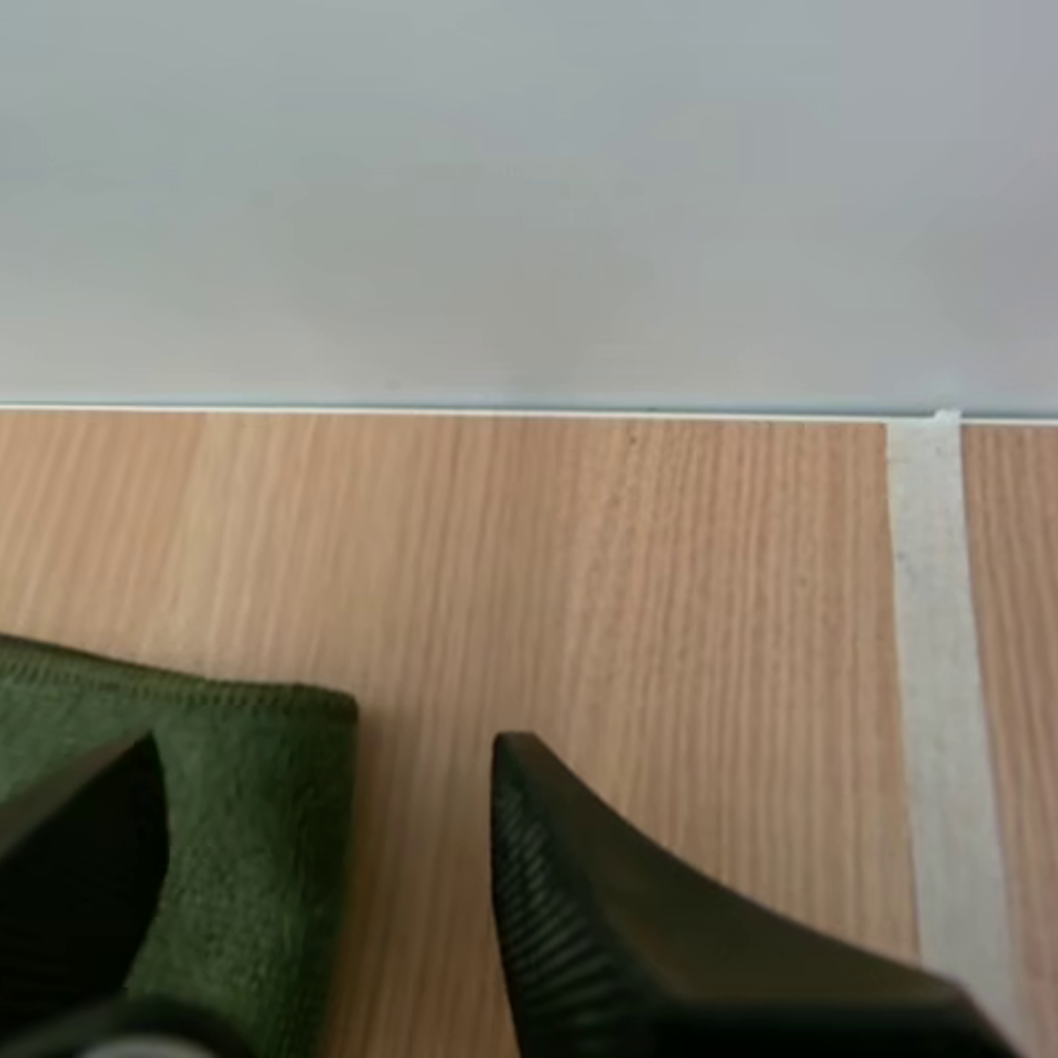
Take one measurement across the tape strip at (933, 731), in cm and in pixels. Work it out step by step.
Physical size ≈ 1.2 cm
Opposite edges: (904, 735), (987, 726)
Size in pixels = √((987 - 904)² + (735 - 726)²) = 83 px
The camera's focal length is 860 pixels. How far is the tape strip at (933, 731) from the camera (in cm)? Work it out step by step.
Distance = focal length × physical size / size in pixels = 860 × 1.2 / 83 = 12.4 cm
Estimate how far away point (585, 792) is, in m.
0.11
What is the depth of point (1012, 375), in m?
0.14
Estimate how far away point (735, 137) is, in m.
0.10
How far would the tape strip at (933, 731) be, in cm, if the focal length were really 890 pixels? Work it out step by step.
Distance = focal length × physical size / size in pixels = 890 × 1.2 / 83 = 12.9 cm
